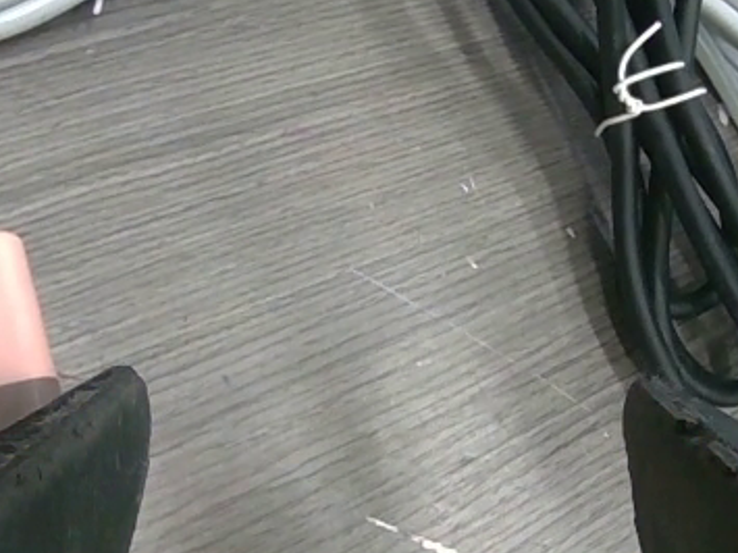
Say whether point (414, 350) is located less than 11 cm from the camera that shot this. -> no
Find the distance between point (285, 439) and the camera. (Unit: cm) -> about 21.1 cm
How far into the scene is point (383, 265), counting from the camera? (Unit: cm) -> about 23.3 cm
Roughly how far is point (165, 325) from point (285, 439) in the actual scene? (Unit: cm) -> about 3.9 cm
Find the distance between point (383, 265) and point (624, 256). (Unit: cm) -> about 6.5 cm
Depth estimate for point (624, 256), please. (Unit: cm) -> about 24.0 cm
